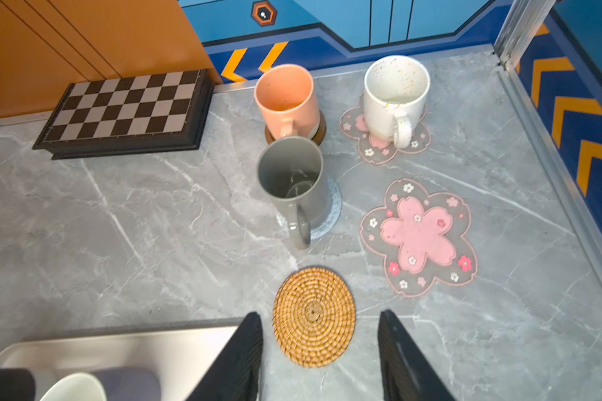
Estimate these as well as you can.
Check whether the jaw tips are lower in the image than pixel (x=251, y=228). Yes.
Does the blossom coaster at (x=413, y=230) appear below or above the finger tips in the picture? The blossom coaster at (x=413, y=230) appears above the finger tips in the picture.
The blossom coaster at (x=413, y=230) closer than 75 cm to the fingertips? yes
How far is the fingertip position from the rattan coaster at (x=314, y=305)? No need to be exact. About 11 in straight-line.
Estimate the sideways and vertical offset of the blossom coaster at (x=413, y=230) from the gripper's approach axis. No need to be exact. Move 5 in right and 6 in down.
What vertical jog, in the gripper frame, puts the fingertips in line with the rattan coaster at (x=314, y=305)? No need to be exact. Move 8 in down.
